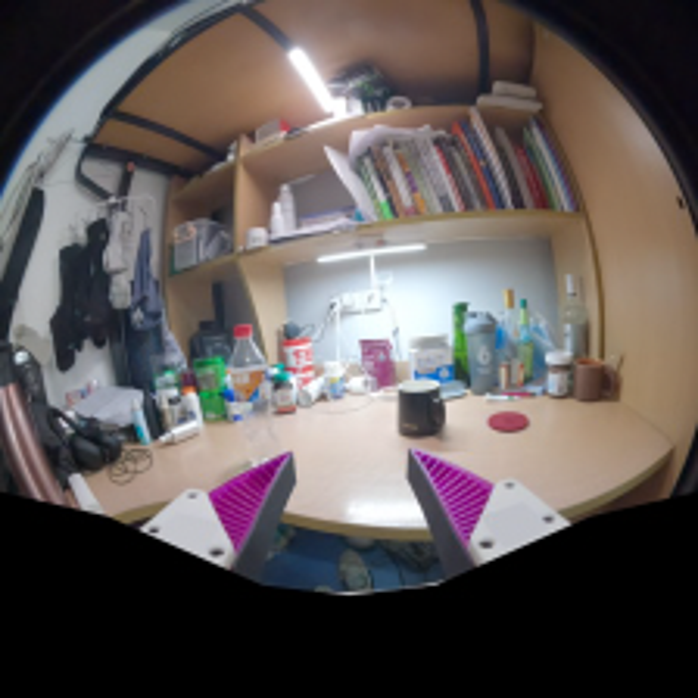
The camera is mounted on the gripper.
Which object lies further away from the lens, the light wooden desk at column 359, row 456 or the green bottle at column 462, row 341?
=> The green bottle.
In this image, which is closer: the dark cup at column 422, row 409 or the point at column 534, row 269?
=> The dark cup at column 422, row 409.
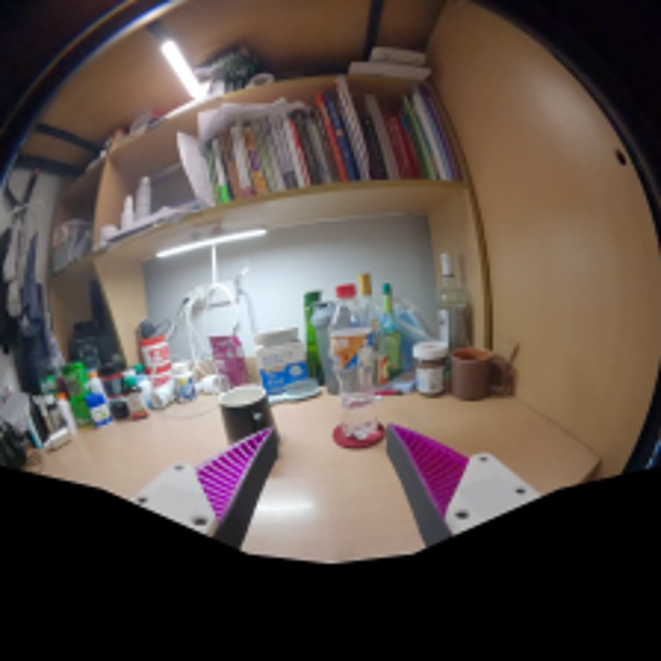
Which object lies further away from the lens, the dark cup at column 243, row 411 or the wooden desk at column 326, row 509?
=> The dark cup.
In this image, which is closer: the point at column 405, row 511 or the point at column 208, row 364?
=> The point at column 405, row 511.
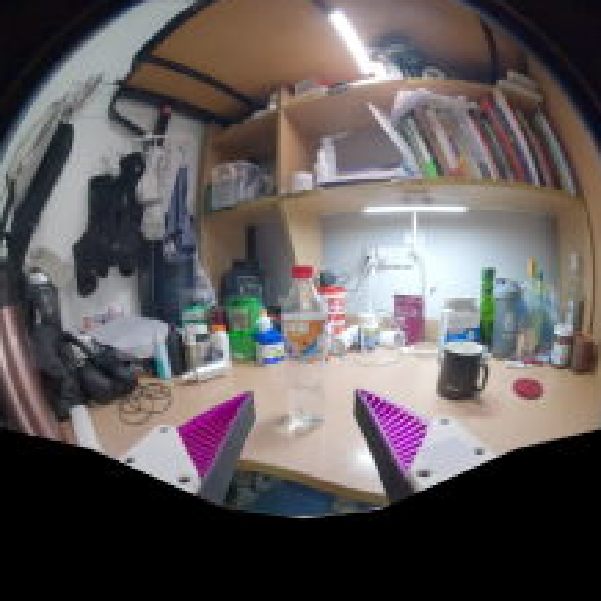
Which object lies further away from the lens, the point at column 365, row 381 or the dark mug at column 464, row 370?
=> The point at column 365, row 381.
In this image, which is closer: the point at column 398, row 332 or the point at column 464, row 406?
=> The point at column 464, row 406.
